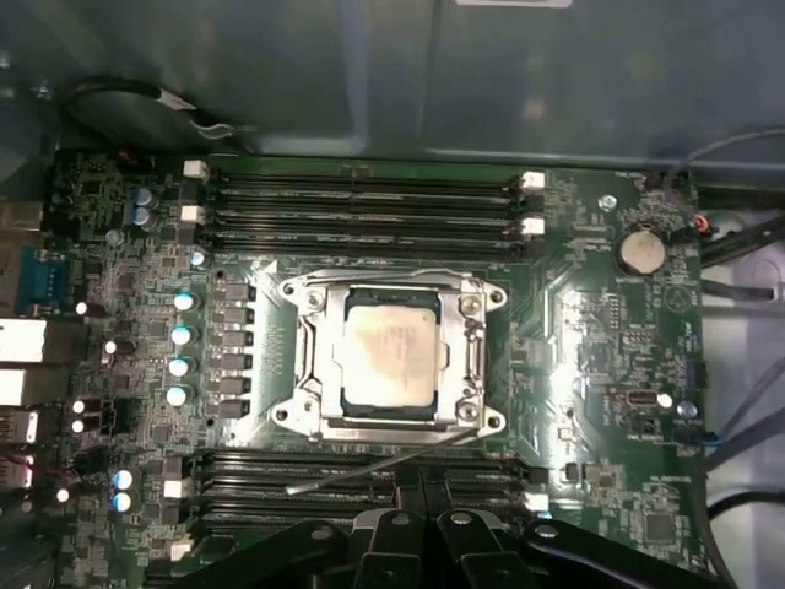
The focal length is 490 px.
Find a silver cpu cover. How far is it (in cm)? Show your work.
Location: (390, 342)
Edge pixels: (387, 442), (391, 271)
Size in pixels = √((391 − 387)² + (442 − 271)²) = 171 px
Real size ≈ 7.5 cm
Distance = focal length × real size ÷ size in pixels = 490 × 7.5 ÷ 171 = 21.5 cm
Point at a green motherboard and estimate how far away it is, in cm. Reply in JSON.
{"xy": [595, 383], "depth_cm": 21.9}
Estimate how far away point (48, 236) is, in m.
0.216
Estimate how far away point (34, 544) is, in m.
0.204
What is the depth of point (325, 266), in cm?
22.2
